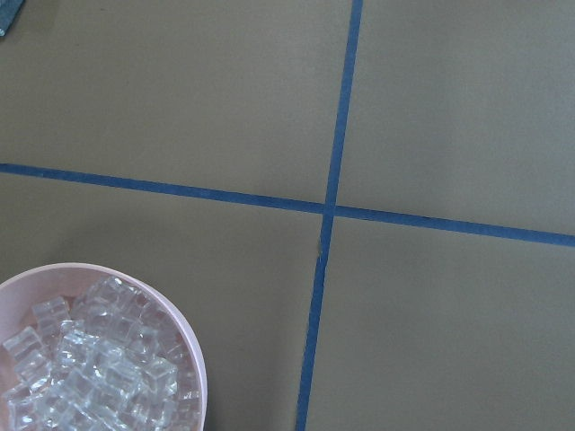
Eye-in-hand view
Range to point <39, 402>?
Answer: 13.0 in
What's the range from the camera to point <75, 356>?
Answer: 13.1 in
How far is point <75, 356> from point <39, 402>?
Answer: 1.8 in
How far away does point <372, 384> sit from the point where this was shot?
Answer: 14.6 in
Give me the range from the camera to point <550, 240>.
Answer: 14.8 in
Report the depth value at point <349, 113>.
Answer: 15.8 in
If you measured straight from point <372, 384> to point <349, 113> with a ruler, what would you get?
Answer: 9.9 in
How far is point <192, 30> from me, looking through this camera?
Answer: 16.7 in
